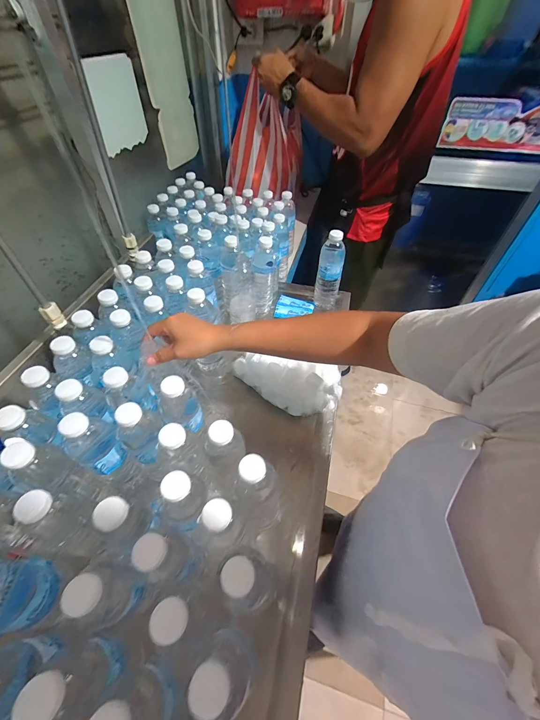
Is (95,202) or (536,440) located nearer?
(536,440)

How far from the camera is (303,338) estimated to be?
41.7cm

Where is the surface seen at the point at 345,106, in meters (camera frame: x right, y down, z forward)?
(0.183, -0.616, 0.706)

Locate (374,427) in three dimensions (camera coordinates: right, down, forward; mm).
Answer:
(561, 365, 1564)

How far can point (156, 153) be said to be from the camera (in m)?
0.88

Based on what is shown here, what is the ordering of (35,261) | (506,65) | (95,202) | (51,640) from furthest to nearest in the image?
(506,65) → (95,202) → (35,261) → (51,640)

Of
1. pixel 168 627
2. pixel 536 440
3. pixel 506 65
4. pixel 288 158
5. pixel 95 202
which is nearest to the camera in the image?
pixel 536 440

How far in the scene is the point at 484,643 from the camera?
6.84 inches

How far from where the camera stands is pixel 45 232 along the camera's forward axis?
0.64 meters

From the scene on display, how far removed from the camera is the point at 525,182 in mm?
1237

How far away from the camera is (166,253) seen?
2.123 feet

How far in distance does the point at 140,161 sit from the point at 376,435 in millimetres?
1509

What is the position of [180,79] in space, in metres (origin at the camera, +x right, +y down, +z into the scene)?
(-0.284, -0.887, 0.918)

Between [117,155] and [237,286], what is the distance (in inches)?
18.51

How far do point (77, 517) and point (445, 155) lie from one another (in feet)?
5.45

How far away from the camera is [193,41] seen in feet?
3.17

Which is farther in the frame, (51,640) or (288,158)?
(288,158)

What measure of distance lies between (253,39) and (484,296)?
1.67 metres

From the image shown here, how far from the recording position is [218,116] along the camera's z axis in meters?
1.16

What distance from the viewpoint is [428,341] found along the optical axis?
1.003 ft

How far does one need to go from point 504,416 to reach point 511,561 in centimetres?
10.0

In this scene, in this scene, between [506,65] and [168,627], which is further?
[506,65]

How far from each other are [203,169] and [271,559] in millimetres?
1434
